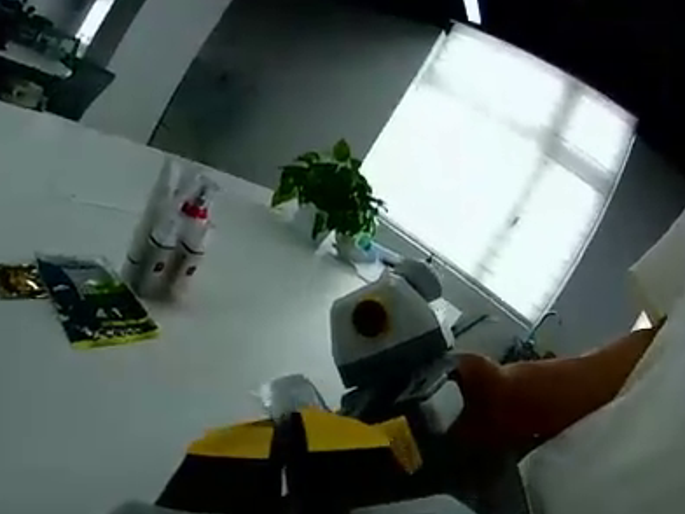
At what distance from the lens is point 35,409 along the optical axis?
19.8 centimetres

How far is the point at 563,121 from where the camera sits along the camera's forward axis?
90.14 inches

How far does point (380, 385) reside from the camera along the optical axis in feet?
0.775

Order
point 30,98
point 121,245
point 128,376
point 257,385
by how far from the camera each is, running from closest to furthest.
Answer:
point 128,376 → point 257,385 → point 121,245 → point 30,98

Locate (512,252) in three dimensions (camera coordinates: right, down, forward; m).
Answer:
(1.212, -0.023, 2.416)

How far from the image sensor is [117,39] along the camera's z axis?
6.764ft

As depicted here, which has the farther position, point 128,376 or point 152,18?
point 152,18

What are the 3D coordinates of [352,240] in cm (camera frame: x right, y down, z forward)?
(3.6, -6.2, 138.4)

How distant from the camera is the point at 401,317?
0.232 meters

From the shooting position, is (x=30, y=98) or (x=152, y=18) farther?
(x=152, y=18)

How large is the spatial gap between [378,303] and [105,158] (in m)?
0.902

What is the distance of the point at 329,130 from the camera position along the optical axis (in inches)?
113.99

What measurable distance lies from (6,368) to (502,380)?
16.04 inches

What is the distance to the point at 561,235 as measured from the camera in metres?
2.287

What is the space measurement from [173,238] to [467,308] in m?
2.372

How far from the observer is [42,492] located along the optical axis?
149 mm

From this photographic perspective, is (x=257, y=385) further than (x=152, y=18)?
No

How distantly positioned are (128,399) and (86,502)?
124 millimetres

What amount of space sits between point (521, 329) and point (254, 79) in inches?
122.91

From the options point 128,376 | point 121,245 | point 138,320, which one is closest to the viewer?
point 128,376

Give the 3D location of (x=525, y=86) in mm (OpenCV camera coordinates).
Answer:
(1472, -1279, 2399)

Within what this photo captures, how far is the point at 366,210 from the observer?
132.8cm

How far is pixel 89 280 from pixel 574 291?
2.675 m
